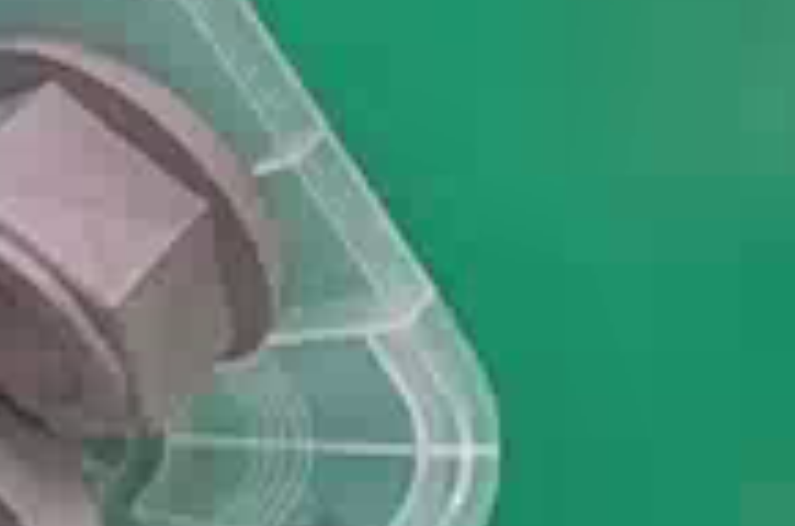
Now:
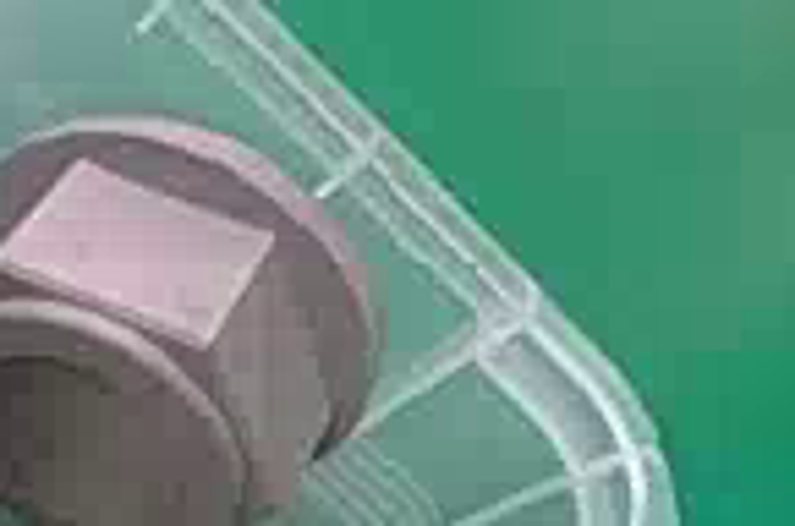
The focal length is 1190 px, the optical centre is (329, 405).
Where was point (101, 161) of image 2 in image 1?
[68, 88]
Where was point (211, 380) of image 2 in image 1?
[111, 329]
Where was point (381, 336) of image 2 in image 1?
[287, 293]
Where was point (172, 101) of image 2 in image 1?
[147, 49]
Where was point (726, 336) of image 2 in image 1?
[712, 231]
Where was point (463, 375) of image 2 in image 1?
[353, 344]
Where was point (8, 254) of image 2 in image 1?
out of view
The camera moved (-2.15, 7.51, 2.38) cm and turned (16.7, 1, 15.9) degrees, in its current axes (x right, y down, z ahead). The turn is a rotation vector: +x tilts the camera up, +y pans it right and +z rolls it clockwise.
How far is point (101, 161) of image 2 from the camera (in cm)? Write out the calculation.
Same point in image 1: (68, 88)
Lens distortion: small
With the camera's turn undone = (68, 88) rotated by (-16.7, -1, -15.9) degrees = (25, 521)
Parallax in y = 521 - 161 = 360 px
Pixels from centre = 521 - 405 = 116 px
Depth = (focal length · move down - pixels from centre · move ahead) / parallax = (1190 · 7.51 - 116 · 2.38) / 360 = (8936.9 - 276.08) / 360 = 8660.82 / 360 = 24.1 cm
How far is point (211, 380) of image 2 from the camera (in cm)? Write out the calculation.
Same point in image 1: (111, 329)
Lens distortion: small
With the camera's turn undone = (111, 329) rotated by (-16.7, -1, -15.9) degrees = (119, 746)
Parallax in y = 746 - 380 = 366 px
Pixels from centre = 746 - 405 = 341 px
Depth = (focal length · move down - pixels from centre · move ahead) / parallax = (1190 · 7.51 - 341 · 2.38) / 366 = (8936.9 - 811.58) / 366 = 8125.32 / 366 = 22.2 cm
